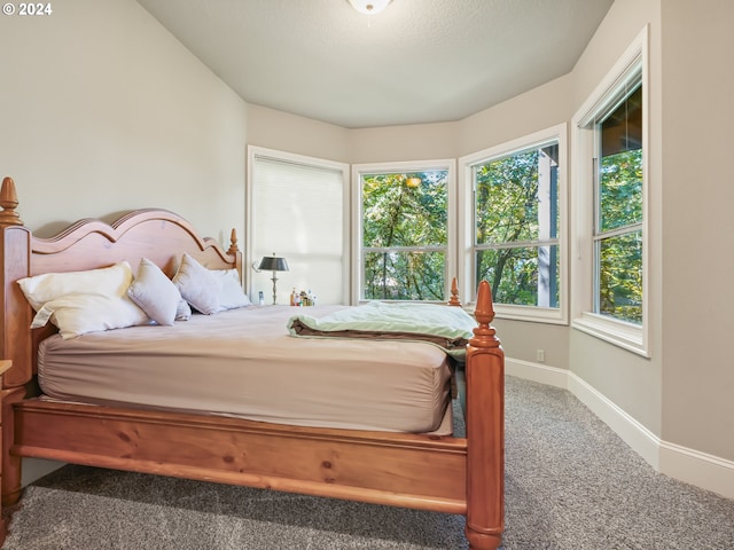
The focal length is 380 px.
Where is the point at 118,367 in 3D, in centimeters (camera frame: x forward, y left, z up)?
(150, 97, -36)

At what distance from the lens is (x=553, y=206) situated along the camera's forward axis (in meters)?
3.51

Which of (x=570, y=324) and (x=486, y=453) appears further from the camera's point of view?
(x=570, y=324)

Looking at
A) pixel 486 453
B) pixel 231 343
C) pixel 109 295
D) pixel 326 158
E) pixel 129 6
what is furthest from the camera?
pixel 326 158

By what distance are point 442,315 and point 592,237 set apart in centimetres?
174

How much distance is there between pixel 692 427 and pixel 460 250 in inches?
102

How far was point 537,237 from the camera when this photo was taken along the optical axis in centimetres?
365

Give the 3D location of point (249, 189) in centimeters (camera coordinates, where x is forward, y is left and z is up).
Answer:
(379, 117, 85)

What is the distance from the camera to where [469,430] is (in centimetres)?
121

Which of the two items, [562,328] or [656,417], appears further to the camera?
[562,328]

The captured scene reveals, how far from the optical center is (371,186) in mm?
4488

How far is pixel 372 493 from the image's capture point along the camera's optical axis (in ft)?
4.16

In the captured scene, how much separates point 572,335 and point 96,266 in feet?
11.2

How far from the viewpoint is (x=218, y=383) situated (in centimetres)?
140

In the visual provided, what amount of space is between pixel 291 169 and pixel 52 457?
10.6 feet

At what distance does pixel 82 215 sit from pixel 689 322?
313 centimetres

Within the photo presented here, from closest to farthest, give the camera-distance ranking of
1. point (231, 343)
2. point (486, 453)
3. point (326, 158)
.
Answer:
1. point (486, 453)
2. point (231, 343)
3. point (326, 158)

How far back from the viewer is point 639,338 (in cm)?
217

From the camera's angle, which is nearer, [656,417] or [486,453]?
[486,453]

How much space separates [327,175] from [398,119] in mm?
995

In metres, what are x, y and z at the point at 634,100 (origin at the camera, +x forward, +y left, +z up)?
(2.40, -1.69, 1.10)

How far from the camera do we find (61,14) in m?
1.95

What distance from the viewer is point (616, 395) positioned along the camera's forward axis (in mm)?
2375
